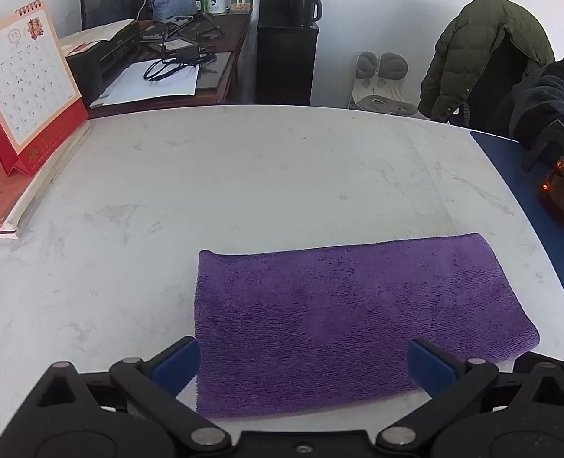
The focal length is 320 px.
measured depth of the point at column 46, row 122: 0.379 meters
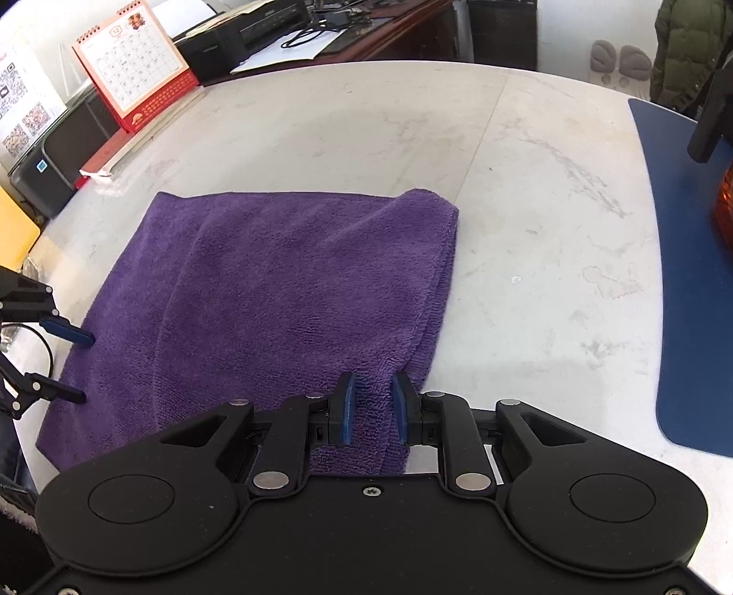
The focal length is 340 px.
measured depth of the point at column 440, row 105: 0.314 meters
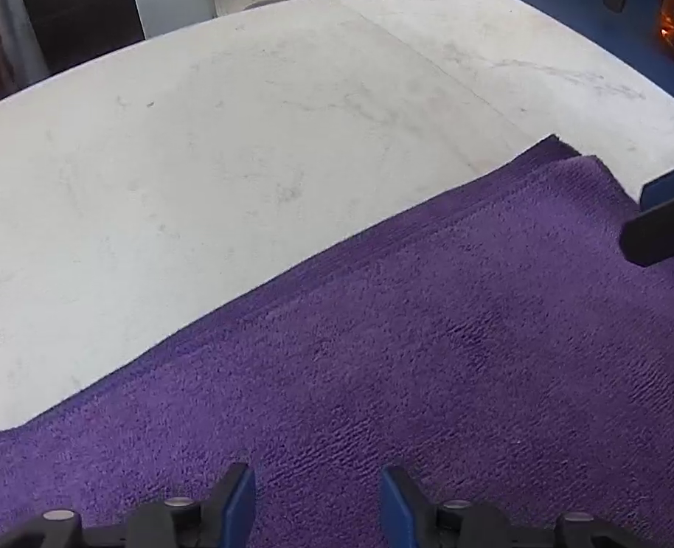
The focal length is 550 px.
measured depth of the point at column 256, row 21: 0.406 meters
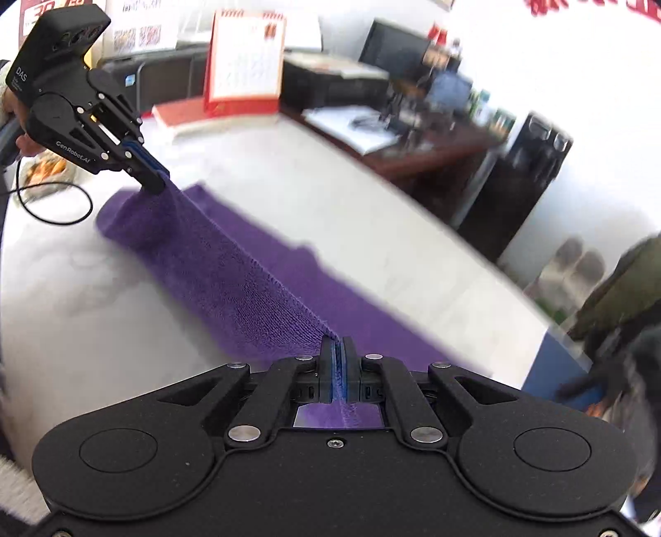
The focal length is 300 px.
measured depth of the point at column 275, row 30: 0.494 meters
